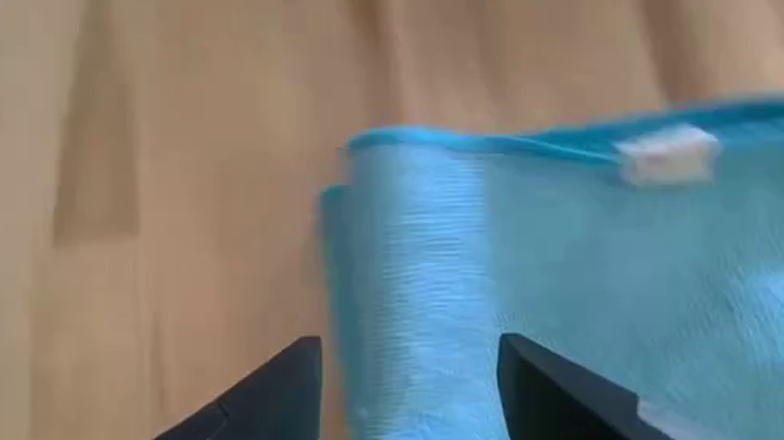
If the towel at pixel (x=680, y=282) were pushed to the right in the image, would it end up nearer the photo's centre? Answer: No.
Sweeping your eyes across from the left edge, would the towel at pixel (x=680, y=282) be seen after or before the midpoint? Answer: After.
